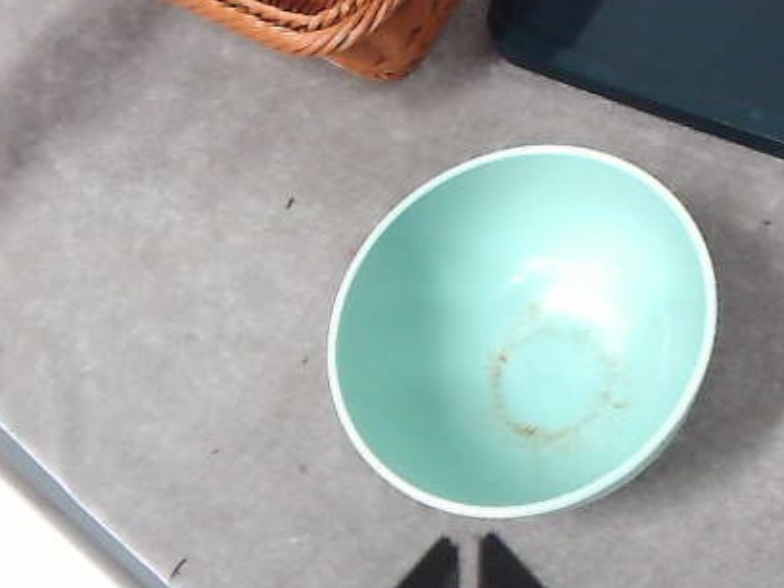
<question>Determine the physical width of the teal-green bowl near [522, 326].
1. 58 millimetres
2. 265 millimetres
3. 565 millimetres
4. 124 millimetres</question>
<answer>4</answer>
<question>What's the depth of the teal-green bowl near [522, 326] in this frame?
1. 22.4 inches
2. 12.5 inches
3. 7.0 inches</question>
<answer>2</answer>
